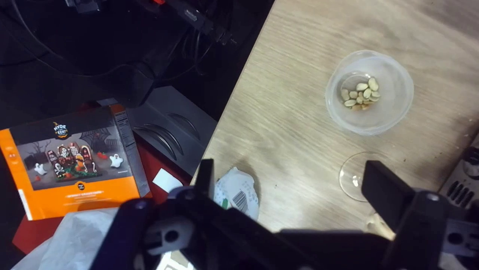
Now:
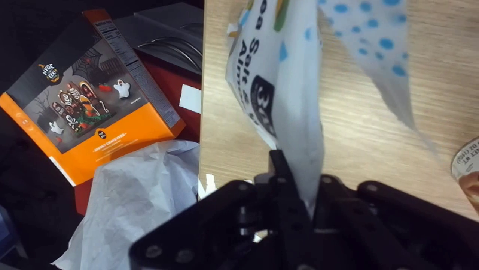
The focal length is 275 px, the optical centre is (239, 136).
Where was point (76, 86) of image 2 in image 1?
[78, 146]
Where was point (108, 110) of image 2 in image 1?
[96, 170]
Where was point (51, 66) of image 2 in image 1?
[63, 126]
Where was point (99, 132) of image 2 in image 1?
[79, 184]
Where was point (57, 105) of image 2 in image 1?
[52, 153]
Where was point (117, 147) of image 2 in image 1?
[90, 199]
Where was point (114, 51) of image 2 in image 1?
[121, 135]
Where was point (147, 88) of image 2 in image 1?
[134, 165]
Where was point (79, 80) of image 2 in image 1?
[83, 143]
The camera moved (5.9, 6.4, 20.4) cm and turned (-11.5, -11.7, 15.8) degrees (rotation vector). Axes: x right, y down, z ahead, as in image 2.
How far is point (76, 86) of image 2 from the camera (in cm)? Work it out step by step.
In image 1: (78, 146)
Lens distortion: small
Corrected for the turn = (78, 146) rotated by (11.5, 11.7, -15.8) degrees = (146, 125)
Parallax in x = 146 - 76 = 70 px
Pixels from centre = 146 - 239 = -93 px
Depth = (focal length * move right - pixels from centre * move ahead) / parallax = (275 * 5.9 - (-93) * 20.4) / 70 = (1622.5 - (-1897.2)) / 70 = 3519.7 / 70 = 50.3 cm
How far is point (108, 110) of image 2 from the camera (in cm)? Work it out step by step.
In image 1: (96, 170)
Lens distortion: small
Corrected for the turn = (96, 170) rotated by (11.5, 11.7, -15.8) degrees = (168, 142)
Parallax in x = 168 - 108 = 60 px
Pixels from centre = 168 - 239 = -71 px
Depth = (focal length * move right - pixels from centre * move ahead) / parallax = (275 * 5.9 - (-71) * 20.4) / 60 = (1622.5 - (-1448.4)) / 60 = 3070.9 / 60 = 51.2 cm
